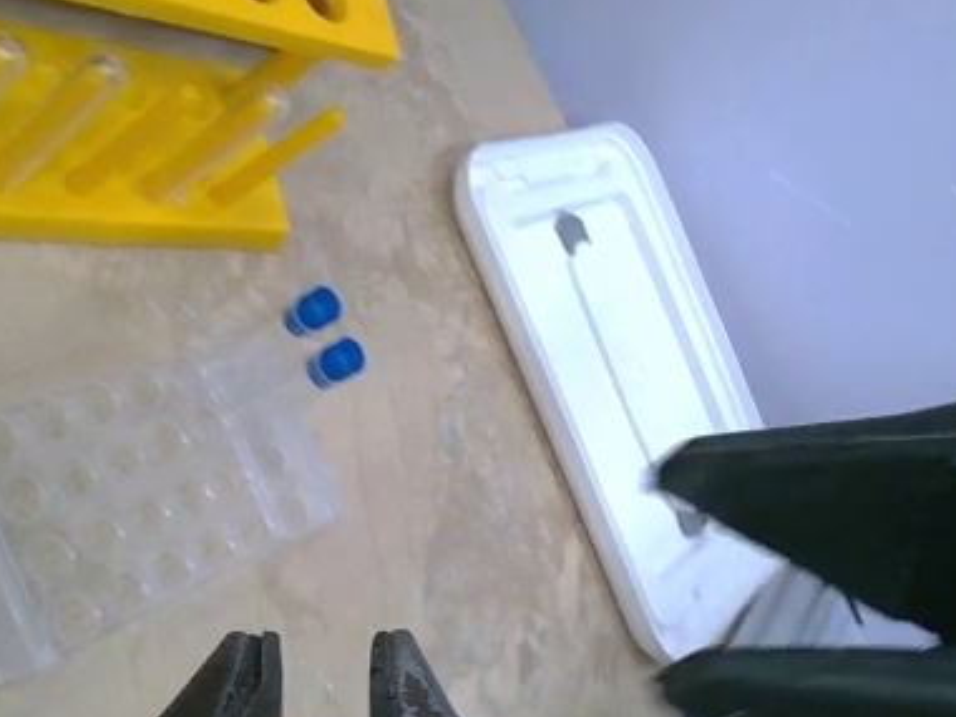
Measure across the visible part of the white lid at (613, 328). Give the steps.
Real span ≈ 29.9 cm
Edges: (535, 140), (732, 616)
Span in pixels = √((732 - 535)² + (616 - 140)²) = 515 px
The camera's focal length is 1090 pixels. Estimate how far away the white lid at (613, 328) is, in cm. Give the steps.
Depth = focal length · real span / span in pixels = 1090 · 29.9 / 515 = 63.3 cm
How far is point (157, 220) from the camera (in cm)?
39.7
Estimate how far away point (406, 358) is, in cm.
50.0
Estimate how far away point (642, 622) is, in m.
0.563
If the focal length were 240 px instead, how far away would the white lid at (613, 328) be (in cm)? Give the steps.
Depth = focal length · real span / span in pixels = 240 · 29.9 / 515 = 13.9 cm
